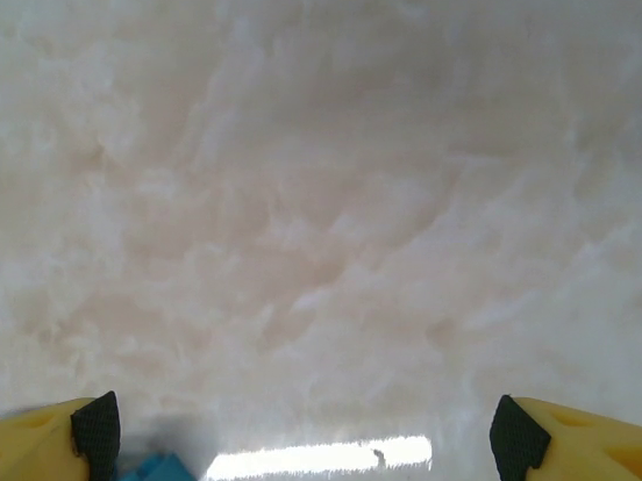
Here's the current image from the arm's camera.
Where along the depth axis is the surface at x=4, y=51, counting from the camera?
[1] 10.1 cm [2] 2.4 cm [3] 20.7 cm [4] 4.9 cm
[3]

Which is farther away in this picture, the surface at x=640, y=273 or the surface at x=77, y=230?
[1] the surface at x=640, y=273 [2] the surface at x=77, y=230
[2]

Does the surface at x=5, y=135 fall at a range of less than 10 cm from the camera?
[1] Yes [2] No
[2]

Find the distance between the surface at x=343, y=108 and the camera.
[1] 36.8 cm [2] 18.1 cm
[2]

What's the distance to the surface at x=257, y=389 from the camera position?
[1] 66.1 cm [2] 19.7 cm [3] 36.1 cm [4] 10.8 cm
[2]

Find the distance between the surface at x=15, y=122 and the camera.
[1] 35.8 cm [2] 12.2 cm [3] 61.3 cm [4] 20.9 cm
[4]

